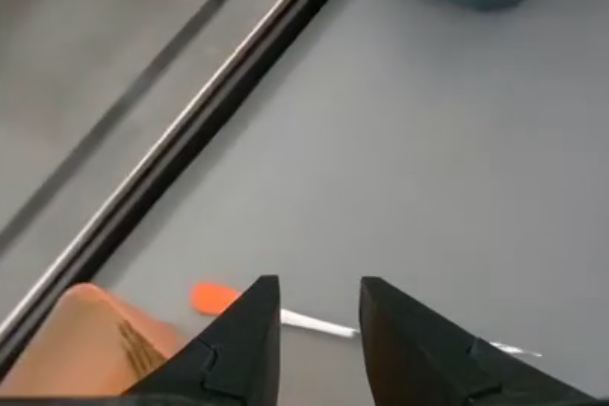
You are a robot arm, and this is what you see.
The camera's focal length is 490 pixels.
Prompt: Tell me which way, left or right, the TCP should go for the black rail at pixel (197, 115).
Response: left

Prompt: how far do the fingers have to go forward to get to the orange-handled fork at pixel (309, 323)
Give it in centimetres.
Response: 14.8

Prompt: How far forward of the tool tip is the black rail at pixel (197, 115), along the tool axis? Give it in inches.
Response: 10.3

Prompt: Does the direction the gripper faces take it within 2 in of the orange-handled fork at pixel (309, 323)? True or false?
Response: False

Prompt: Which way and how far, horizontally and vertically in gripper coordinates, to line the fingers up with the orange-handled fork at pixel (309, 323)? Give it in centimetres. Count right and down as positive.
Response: [0.8, 10.3]

